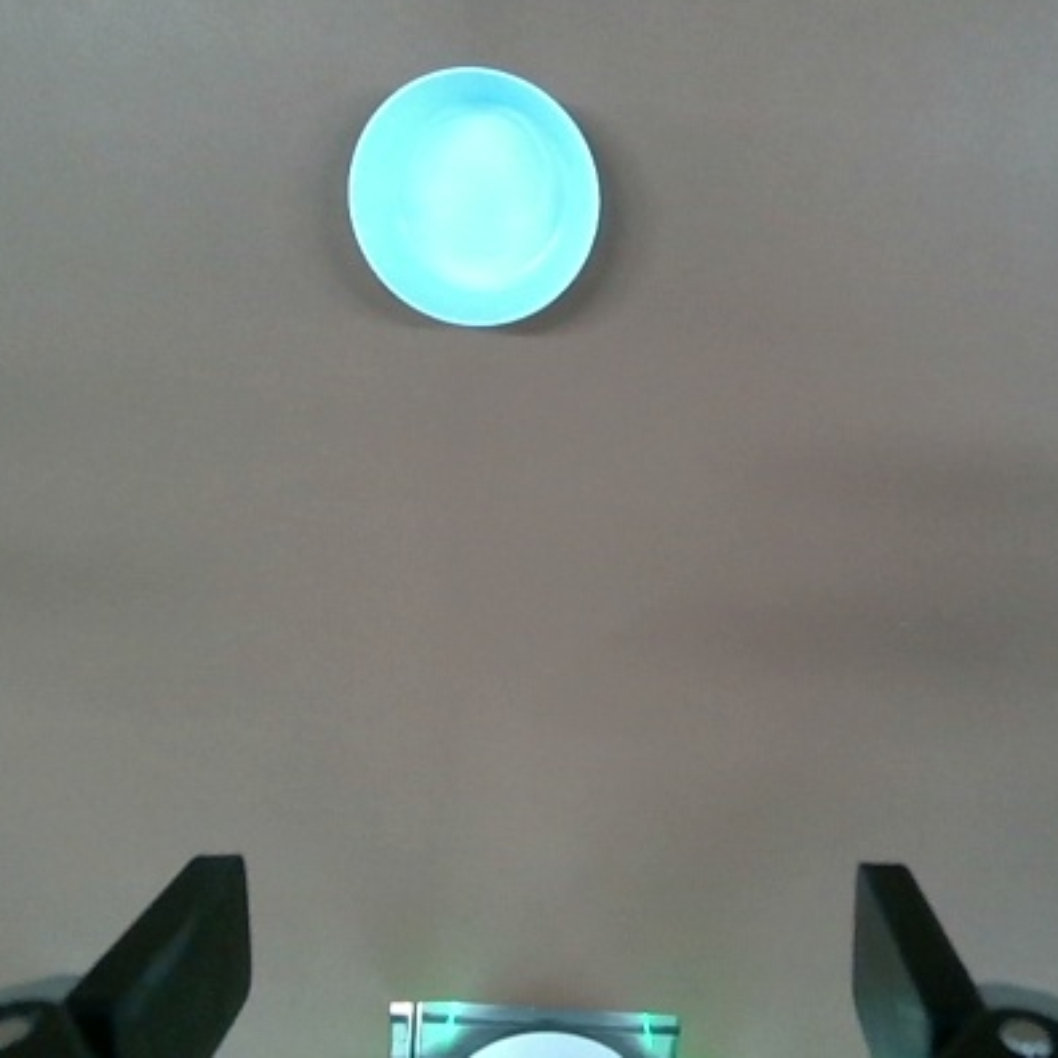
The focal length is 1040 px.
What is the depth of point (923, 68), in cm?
52.6
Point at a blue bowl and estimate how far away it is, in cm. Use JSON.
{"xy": [471, 169], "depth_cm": 53.0}
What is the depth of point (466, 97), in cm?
50.8
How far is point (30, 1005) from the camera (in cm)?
11.0
